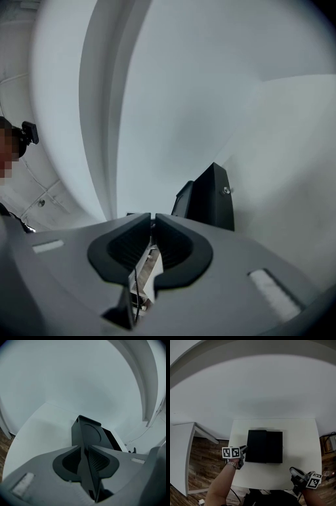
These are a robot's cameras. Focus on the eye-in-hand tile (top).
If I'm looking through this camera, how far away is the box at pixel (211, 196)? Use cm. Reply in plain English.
That's 23.9 cm.

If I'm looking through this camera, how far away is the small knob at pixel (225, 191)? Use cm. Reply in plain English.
That's 24.4 cm.

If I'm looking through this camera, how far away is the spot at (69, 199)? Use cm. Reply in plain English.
That's 203.0 cm.

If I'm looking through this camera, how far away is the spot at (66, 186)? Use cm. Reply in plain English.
That's 152.7 cm.

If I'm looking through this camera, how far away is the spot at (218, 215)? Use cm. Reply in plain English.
That's 18.4 cm.

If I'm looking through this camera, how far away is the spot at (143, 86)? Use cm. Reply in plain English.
That's 34.4 cm.

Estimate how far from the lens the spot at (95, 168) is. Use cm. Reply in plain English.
66.4 cm, roughly.

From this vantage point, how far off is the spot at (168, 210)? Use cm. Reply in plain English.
It's roughly 86.6 cm from the lens.

